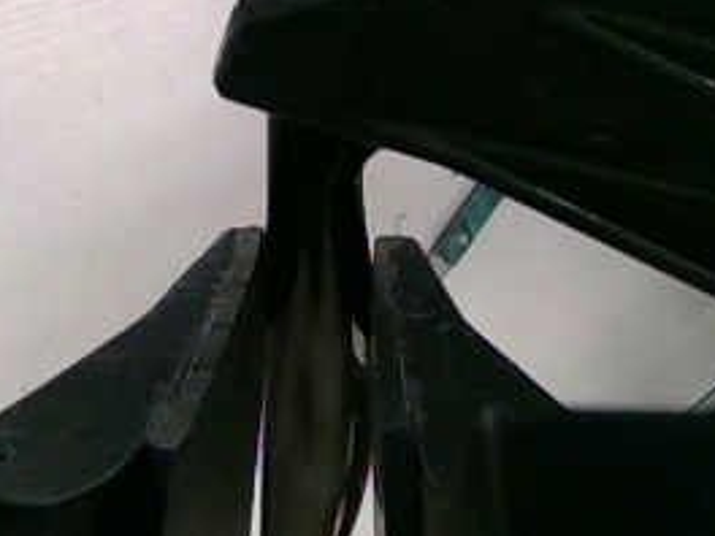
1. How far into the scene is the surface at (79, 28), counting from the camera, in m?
roughly 0.38 meters
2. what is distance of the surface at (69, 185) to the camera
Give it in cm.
roughly 38 centimeters
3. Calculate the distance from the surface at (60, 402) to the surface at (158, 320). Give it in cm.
roughly 2 centimeters
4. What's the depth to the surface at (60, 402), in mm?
roughly 87 millimeters
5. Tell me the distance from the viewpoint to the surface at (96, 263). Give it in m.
roughly 0.39 meters
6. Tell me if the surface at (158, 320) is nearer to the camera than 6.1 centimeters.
no
